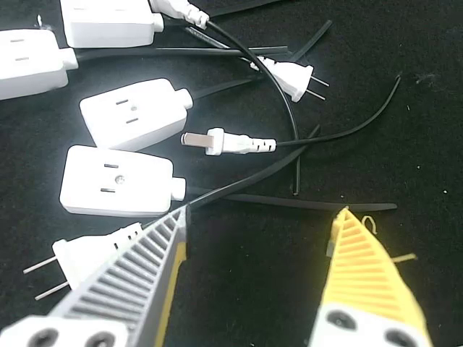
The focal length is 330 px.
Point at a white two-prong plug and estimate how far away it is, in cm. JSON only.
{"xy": [218, 142], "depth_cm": 17.1}
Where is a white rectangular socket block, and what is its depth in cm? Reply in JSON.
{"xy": [106, 182], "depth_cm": 15.3}
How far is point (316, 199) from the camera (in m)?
0.19
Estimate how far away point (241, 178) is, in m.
0.19
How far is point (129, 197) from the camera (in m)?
0.15
